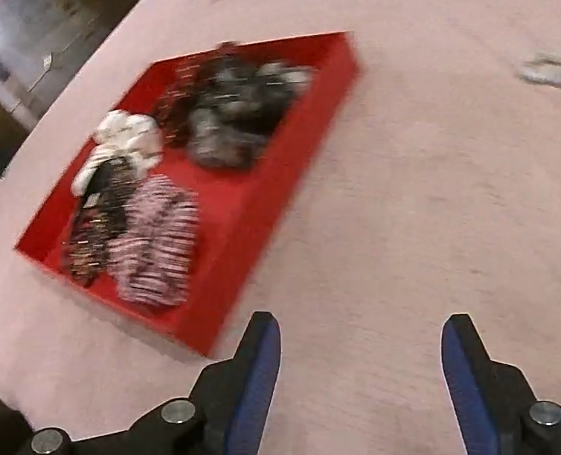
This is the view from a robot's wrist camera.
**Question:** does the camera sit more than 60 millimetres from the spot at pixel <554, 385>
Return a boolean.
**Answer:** True

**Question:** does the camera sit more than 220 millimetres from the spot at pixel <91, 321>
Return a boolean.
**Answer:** True

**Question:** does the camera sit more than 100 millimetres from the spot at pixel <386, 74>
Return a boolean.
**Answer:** True

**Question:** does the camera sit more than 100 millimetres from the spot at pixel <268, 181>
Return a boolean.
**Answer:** True

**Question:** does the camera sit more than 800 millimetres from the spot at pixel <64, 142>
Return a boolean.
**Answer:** False

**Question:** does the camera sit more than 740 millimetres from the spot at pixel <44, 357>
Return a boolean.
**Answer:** False

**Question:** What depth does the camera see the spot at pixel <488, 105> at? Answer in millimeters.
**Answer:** 246 millimetres

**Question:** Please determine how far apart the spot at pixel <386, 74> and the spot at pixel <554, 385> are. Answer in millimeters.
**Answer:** 240 millimetres

